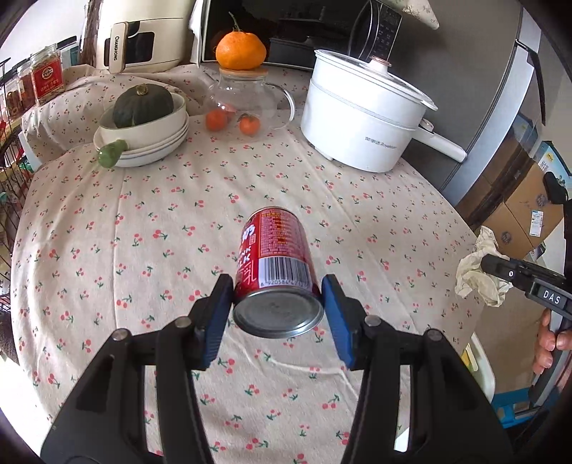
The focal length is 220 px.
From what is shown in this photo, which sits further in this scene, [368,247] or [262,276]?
[368,247]

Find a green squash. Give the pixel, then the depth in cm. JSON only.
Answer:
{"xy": [142, 105], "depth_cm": 23.4}

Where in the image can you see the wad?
(477,268)

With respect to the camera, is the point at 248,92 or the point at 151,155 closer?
the point at 151,155

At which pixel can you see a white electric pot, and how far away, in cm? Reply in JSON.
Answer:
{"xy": [361, 118], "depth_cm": 28.6}

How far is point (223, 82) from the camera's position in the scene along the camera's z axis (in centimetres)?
29.8

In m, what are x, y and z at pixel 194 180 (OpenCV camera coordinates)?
(-0.114, -0.062, 0.286)

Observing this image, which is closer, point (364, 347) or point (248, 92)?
point (364, 347)

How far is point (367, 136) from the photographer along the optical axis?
1.000 ft

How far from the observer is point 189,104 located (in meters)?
0.395

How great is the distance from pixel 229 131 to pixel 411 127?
0.323 m

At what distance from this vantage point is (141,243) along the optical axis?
0.690ft

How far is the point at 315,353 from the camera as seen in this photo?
178 mm

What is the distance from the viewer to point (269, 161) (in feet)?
1.127

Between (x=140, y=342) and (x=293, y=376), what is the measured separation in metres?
0.146

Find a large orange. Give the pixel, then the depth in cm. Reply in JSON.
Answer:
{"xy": [240, 49], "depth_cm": 24.6}

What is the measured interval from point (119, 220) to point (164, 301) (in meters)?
0.124

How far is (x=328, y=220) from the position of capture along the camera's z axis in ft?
0.944

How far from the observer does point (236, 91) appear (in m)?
0.309

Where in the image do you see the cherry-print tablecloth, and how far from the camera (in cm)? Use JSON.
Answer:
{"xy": [142, 250], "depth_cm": 20.6}

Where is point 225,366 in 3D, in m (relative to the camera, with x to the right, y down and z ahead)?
(-0.044, 0.121, 0.155)

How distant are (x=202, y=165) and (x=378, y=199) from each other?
28.7cm

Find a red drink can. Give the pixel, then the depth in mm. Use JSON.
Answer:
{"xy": [277, 268], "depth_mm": 108}
